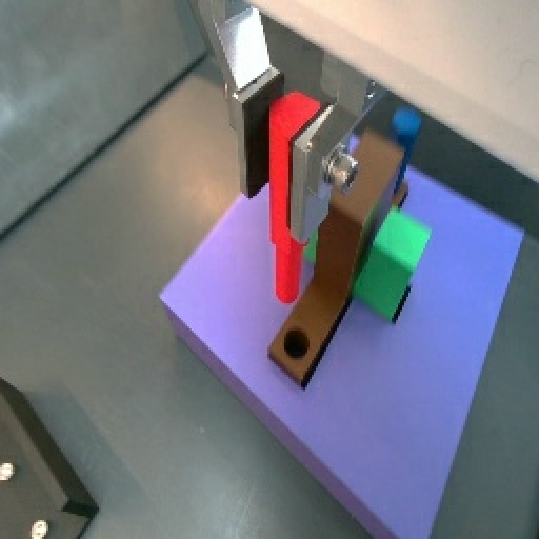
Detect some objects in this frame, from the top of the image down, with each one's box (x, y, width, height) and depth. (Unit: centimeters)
- brown bracket: [270, 131, 132, 256], 20.4 cm
- purple board: [162, 171, 360, 368], 22.6 cm
- green block: [354, 208, 76, 112], 22.0 cm
- green block: [303, 234, 15, 29], 27.8 cm

